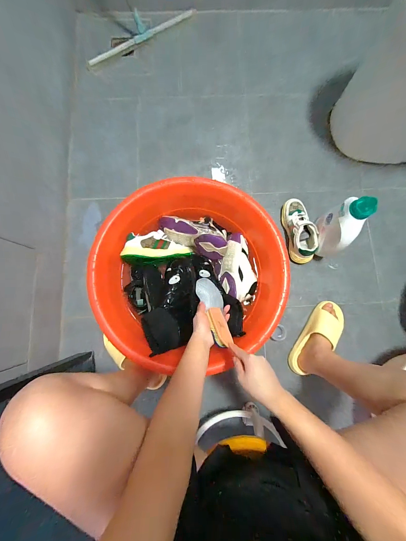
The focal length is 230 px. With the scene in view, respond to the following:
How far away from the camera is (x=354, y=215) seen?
59.2cm

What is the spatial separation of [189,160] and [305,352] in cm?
76.2

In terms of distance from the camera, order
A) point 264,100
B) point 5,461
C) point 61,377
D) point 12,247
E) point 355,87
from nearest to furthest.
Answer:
point 5,461, point 61,377, point 12,247, point 355,87, point 264,100

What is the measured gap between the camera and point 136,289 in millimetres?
676

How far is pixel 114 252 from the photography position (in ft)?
2.035

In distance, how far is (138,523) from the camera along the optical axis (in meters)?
0.243

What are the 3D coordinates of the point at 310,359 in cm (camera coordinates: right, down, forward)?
(31.3, 26.1, 66.5)

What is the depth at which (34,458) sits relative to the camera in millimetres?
260

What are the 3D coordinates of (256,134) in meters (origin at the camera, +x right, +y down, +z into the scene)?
(0.200, -0.505, 0.843)

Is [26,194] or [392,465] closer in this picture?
[392,465]

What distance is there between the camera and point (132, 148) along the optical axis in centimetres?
81.3

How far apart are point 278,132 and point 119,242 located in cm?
71.7

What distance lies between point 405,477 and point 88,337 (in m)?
0.798

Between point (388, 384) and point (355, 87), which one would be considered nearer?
point (388, 384)

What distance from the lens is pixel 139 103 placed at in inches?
32.47

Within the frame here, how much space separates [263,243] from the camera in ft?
2.171

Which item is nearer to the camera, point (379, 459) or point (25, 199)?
point (379, 459)

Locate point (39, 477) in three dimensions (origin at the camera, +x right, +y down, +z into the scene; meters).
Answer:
(-0.184, 0.233, 0.255)

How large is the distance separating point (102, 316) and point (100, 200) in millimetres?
443

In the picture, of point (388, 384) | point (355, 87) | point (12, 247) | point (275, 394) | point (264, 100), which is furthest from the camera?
point (264, 100)

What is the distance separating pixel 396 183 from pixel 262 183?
0.468 metres

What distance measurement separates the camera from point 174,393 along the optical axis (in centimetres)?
40.3

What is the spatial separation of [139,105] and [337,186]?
2.534 feet
